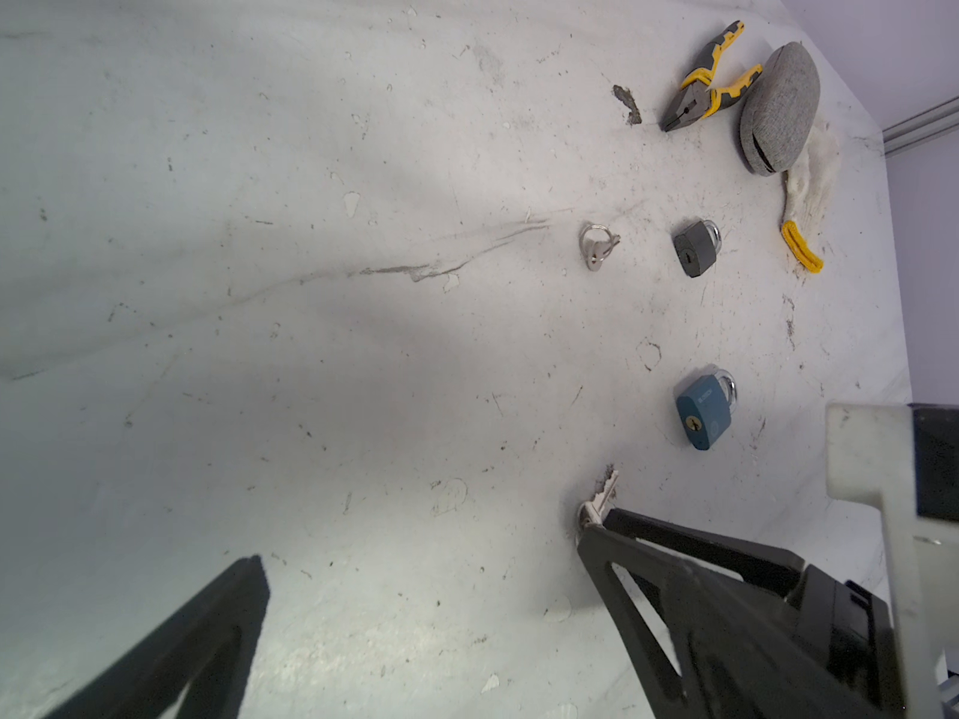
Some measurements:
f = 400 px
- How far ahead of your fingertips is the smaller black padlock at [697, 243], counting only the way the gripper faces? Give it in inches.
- About 9.1 in.
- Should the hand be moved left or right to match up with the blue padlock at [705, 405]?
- Right.
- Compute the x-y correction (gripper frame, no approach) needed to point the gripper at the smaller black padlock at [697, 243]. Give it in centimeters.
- Right by 16.9 cm / up by 2.3 cm.
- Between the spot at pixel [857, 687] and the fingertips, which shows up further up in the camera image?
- The fingertips.
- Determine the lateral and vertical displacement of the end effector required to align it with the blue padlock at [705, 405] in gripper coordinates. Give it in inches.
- Right by 6.3 in / down by 2.4 in.
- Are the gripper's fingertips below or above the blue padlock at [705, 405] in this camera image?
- Below.
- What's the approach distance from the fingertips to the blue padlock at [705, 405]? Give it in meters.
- About 0.162 m.
